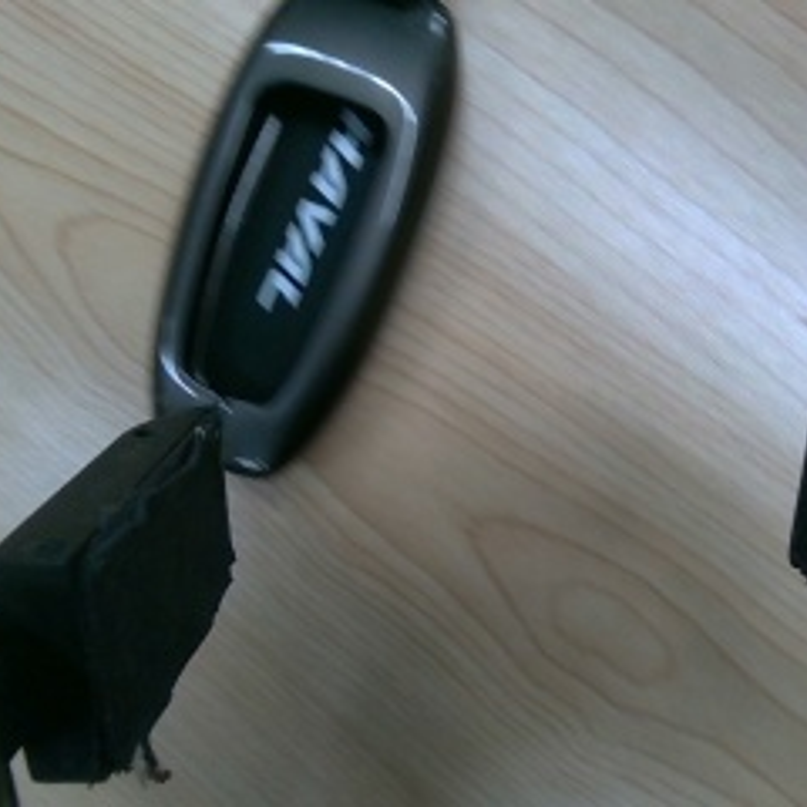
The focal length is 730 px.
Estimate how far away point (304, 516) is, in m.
0.142
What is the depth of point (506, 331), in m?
0.137
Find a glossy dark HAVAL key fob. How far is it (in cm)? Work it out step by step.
Pixel: (324, 142)
Edge pixels: (198, 184), (402, 261)
Span in the image = sqrt((402 - 198)**2 + (261 - 184)**2) = 218 px
Real span ~ 3.8 cm
Distance from the camera = focal length * real span / span in the image = 730 * 3.8 / 218 = 12.7 cm
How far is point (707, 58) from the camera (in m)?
0.133
